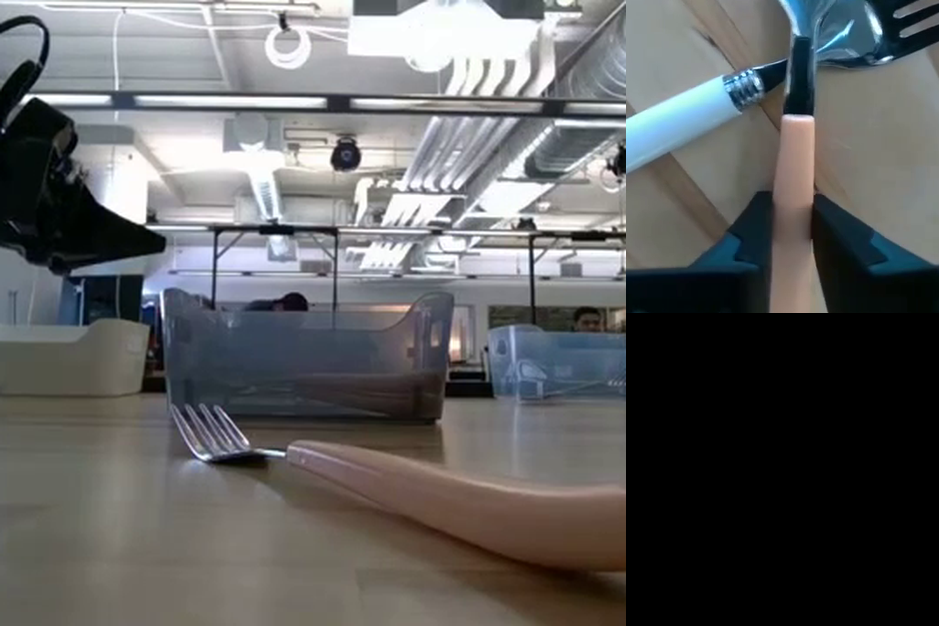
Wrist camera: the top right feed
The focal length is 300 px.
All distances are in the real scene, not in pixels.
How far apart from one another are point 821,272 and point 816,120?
0.045 meters

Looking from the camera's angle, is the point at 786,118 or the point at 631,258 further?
the point at 631,258

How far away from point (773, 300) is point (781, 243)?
2.1 centimetres

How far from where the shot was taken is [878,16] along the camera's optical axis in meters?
0.078

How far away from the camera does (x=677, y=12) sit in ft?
0.251

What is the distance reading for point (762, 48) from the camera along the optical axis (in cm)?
8.0

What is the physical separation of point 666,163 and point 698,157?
11mm

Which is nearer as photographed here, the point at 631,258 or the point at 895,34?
the point at 895,34

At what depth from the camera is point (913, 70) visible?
8.1cm

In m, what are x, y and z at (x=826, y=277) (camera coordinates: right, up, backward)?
(0.012, -0.034, -0.083)

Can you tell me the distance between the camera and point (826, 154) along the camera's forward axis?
90 mm

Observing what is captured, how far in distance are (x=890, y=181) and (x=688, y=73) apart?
0.068 metres

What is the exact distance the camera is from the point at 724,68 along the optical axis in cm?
8.1

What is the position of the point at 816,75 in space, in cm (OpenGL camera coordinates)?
(0.9, 2.2, -8.2)

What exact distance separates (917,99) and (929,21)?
2.0cm

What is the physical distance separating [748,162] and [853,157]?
0.104ft

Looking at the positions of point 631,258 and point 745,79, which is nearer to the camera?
point 745,79

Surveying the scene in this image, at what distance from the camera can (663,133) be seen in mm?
85

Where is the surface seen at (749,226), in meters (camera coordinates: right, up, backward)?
(-0.008, -0.018, -0.075)

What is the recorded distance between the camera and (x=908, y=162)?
91 millimetres

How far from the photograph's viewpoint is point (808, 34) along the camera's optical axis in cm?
7.8
